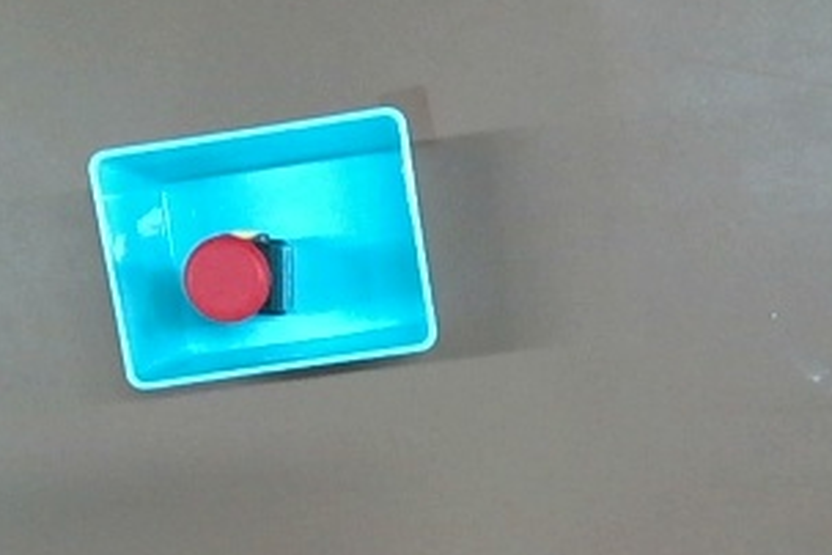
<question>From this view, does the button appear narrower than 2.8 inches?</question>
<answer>yes</answer>
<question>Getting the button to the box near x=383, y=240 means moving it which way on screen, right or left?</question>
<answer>right</answer>
